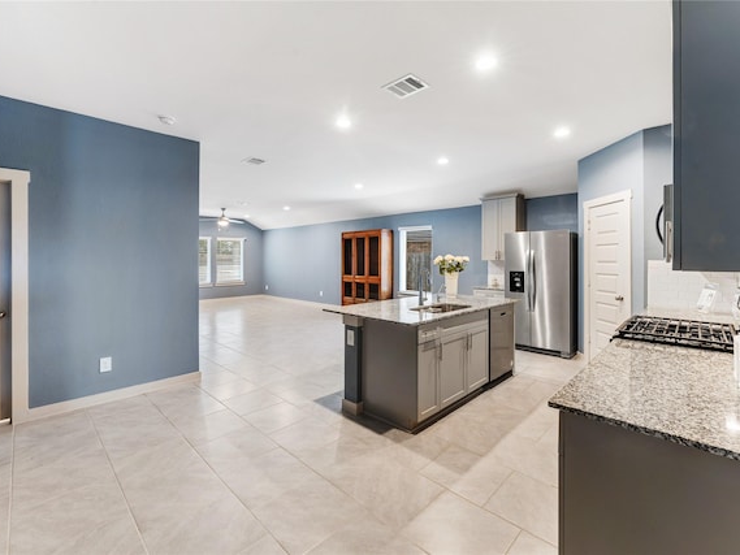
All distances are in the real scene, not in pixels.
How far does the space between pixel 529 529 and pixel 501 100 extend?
9.72ft

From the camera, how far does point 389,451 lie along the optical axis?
2506mm

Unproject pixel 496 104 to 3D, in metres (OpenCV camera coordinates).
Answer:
(1.07, -1.46, 3.03)

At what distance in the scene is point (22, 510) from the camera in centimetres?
196

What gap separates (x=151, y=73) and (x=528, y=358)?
5.05 m

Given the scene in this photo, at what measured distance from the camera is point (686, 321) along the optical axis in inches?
94.2

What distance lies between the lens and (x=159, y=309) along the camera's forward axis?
3709 mm

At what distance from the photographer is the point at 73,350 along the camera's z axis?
3227 millimetres

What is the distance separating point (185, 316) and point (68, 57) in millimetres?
2375

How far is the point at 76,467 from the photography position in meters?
2.36

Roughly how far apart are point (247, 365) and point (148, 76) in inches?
127

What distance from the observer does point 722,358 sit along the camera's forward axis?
156 centimetres

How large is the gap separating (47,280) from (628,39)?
4.60 meters

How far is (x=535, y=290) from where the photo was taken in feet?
16.8

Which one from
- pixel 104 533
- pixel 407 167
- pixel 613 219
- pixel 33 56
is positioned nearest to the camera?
pixel 104 533

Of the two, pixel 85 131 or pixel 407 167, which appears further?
pixel 407 167

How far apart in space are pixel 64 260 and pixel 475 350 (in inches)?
148

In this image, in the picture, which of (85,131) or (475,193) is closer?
(85,131)

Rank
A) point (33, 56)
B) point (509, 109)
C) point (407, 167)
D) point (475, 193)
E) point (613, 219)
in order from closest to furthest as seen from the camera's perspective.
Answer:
1. point (33, 56)
2. point (509, 109)
3. point (613, 219)
4. point (407, 167)
5. point (475, 193)

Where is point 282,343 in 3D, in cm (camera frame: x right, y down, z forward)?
(-139, 106, 582)

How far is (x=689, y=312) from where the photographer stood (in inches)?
112

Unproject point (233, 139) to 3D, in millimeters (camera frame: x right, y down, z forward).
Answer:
(-1496, -1515, 3993)

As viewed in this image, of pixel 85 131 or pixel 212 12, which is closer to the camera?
pixel 212 12
